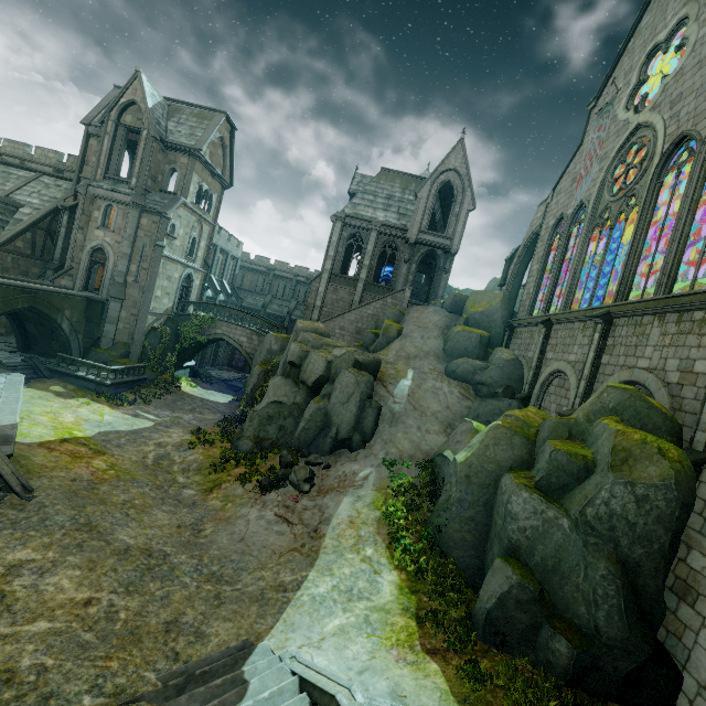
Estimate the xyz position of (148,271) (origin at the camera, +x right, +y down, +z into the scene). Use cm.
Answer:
(-1566, -621, 2702)

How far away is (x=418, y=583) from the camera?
1110cm

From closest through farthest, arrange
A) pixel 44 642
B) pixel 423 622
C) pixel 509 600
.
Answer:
pixel 44 642, pixel 509 600, pixel 423 622

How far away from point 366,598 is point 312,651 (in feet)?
7.84

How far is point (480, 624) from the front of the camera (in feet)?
30.3

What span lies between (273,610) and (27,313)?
25.0 m

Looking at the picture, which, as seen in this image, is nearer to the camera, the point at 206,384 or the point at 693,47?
the point at 693,47

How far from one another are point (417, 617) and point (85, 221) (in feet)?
107

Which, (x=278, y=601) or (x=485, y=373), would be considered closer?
(x=278, y=601)

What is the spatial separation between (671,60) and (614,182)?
9600 mm

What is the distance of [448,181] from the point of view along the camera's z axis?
31.2 metres

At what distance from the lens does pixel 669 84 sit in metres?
15.5

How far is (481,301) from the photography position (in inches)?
1032

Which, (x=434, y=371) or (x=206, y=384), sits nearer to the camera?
(x=434, y=371)

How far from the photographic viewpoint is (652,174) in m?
14.9

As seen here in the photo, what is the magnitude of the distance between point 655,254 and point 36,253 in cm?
4003

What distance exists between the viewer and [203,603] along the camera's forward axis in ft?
31.2

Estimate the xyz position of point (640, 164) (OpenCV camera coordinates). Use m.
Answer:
(13.16, -8.62, 16.17)

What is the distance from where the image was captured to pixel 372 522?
13273 millimetres

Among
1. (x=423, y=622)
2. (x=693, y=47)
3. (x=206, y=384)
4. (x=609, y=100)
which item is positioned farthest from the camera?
(x=206, y=384)

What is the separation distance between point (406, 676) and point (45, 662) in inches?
298

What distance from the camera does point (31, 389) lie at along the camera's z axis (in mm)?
20500

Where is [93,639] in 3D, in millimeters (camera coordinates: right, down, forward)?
(-5669, 6247, 7703)
